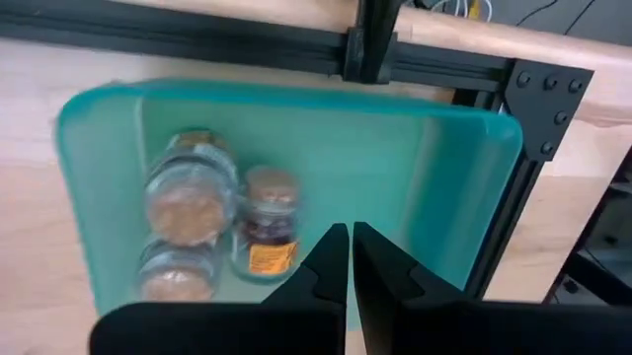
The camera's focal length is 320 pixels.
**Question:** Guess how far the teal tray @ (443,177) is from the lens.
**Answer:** Approximately 20.6 centimeters.

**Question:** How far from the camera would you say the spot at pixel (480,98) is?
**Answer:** Around 19.0 centimeters.

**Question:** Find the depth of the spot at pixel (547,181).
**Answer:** I'd estimate 25.8 centimeters.

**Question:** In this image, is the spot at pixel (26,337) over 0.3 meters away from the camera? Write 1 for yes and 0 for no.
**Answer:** 0

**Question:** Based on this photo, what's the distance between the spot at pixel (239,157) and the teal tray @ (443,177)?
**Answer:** About 12.9 centimeters.

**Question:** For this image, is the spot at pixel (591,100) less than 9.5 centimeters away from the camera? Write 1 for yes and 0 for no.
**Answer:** 0

